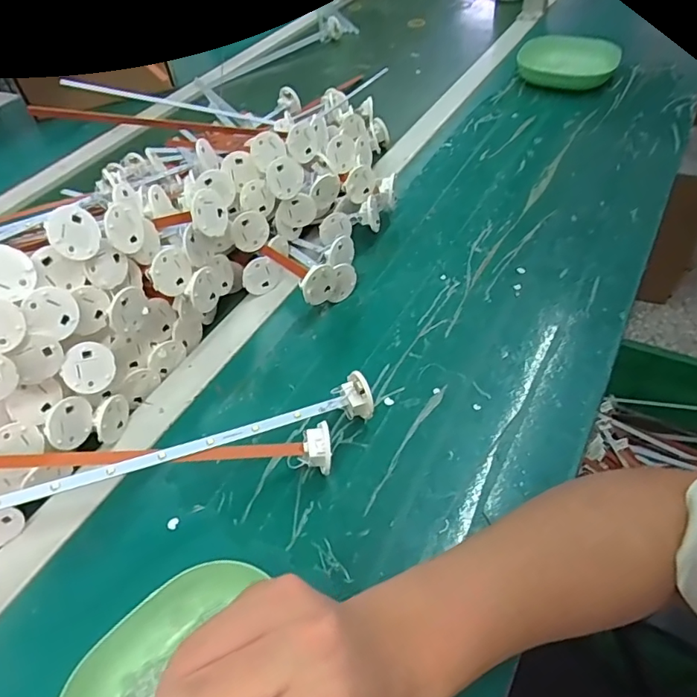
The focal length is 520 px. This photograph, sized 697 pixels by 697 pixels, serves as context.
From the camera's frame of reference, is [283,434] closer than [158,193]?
Yes

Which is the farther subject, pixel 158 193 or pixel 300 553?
pixel 158 193

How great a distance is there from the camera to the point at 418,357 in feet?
1.49

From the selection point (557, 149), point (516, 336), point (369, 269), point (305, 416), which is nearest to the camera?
point (305, 416)

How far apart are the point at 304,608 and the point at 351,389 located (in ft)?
0.72

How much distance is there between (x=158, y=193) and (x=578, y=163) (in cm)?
46.4

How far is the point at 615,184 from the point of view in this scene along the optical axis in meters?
0.56

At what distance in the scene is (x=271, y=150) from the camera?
501mm

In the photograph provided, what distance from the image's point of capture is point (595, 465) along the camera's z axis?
2.822 ft

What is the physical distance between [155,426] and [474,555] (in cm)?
28.0

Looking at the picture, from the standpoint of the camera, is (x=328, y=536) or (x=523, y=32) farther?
(x=523, y=32)

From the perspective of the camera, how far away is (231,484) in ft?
1.27

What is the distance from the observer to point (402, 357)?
455 mm

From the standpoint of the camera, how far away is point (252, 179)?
508mm

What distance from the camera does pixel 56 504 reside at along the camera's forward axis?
1.268ft

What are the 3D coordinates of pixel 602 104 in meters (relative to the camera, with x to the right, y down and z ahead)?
(0.334, -0.320, 0.677)

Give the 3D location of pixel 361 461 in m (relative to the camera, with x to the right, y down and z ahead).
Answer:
(0.010, 0.086, 0.395)

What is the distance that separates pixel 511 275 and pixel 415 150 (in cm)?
24.7

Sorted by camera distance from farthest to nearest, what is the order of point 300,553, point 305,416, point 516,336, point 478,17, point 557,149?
point 478,17, point 557,149, point 516,336, point 305,416, point 300,553

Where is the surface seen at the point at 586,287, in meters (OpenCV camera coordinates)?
(0.226, -0.058, 0.491)

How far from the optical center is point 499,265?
0.52 m

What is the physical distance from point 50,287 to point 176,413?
0.452 ft

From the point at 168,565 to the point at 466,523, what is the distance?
208mm
